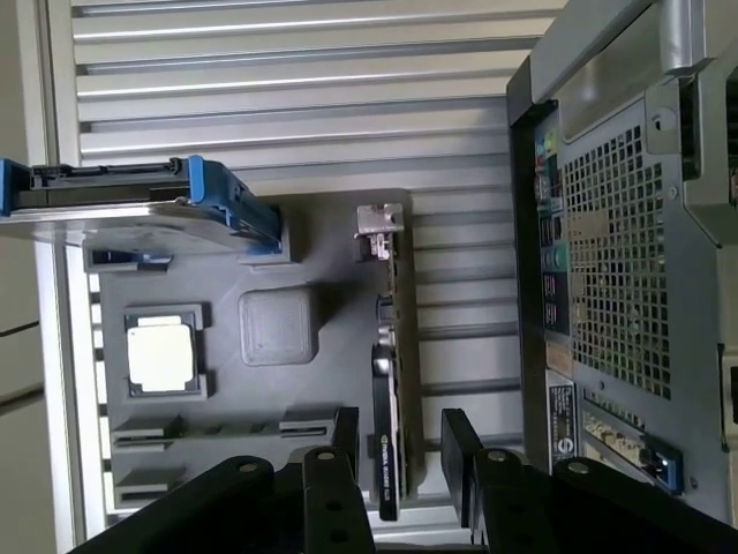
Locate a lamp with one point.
no lamp visible
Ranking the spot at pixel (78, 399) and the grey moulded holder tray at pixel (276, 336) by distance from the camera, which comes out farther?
the spot at pixel (78, 399)
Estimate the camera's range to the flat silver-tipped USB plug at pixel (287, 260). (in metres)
not found
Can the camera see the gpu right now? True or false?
true
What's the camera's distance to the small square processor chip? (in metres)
approx. 0.297 m
